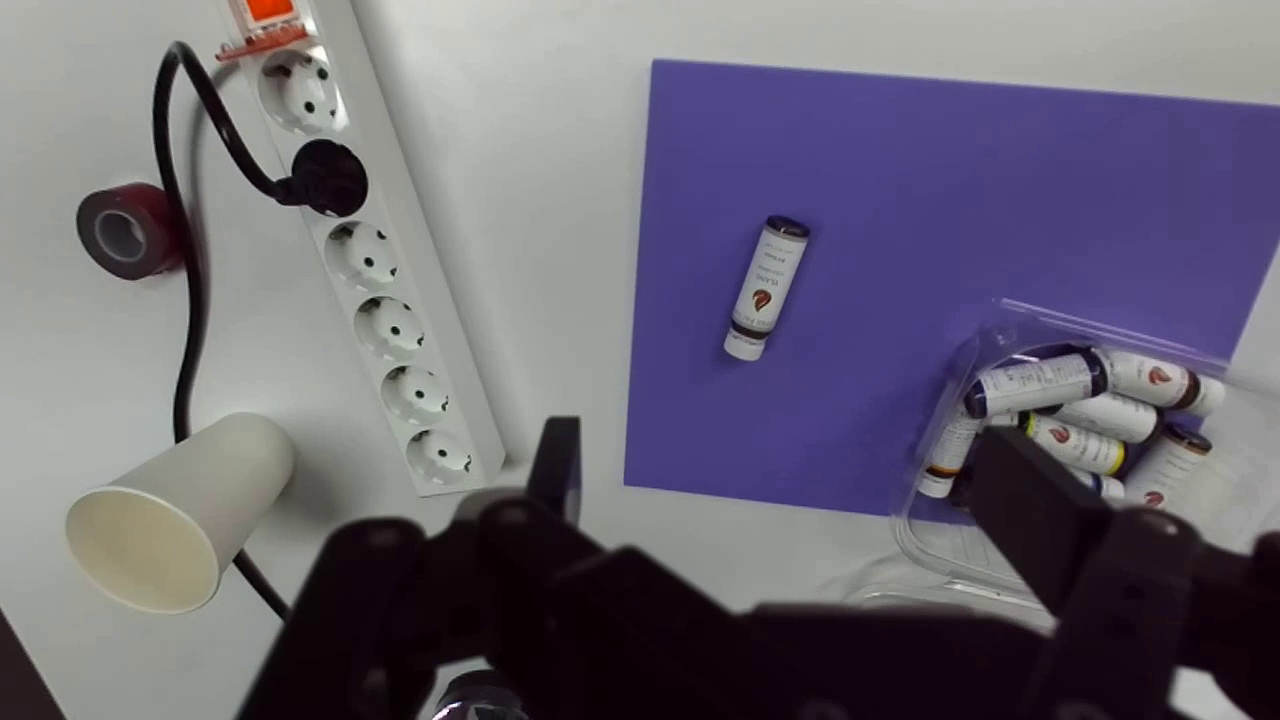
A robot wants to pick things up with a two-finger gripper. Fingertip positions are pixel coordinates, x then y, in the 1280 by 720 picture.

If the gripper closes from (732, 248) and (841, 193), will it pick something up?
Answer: No

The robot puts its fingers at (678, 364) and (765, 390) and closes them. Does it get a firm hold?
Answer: No

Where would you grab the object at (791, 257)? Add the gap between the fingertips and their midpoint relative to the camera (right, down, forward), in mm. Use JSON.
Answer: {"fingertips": [[724, 273], [802, 296]], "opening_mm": 45, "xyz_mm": [65, -44, 406]}

